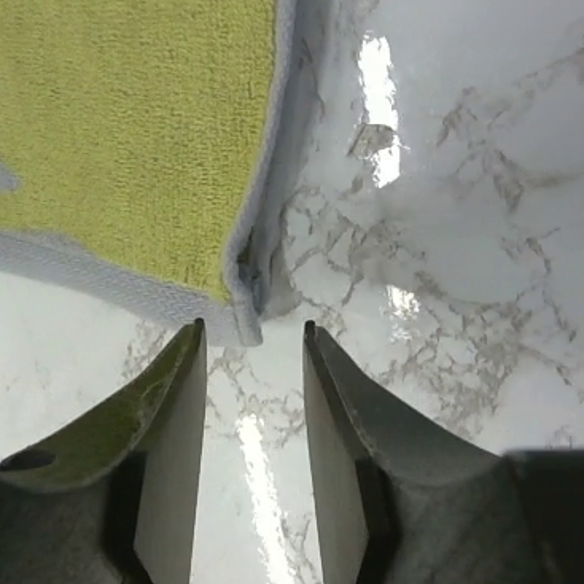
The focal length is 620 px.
> In this wrist-cam shot, is the duck towel at pixel (73, 75) on the left or the right side of the fingers?
1) right
2) left
2
> Along the approach direction, how far must the gripper still advance to reach the duck towel at pixel (73, 75)?
1) 0.077 meters
2) 0.368 meters
3) 0.035 meters
4) 0.168 meters
1
